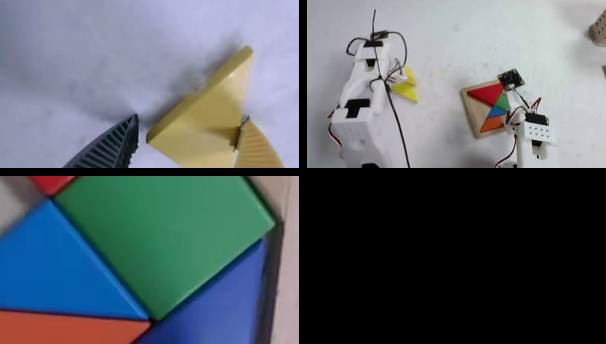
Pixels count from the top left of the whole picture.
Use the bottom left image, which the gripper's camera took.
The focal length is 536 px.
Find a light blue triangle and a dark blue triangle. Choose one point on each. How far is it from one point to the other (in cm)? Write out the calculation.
Light blue triangle: pixel (41, 272), depth ≈ 11.5 cm
Dark blue triangle: pixel (207, 338), depth ≈ 12.3 cm
Offset across the image ≈ 3.9 cm
Depth offset = 12.3 - 11.5 = 0.8 cm
Total distance = sqrt(offset across the image^2 + depth offset^2) = sqrt(3.9^2 + 0.8^2) = 4.0 cm
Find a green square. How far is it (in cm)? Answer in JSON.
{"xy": [163, 206], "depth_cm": 11.5}
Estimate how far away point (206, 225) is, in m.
0.117
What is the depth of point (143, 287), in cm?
11.8
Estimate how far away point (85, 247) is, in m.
0.114
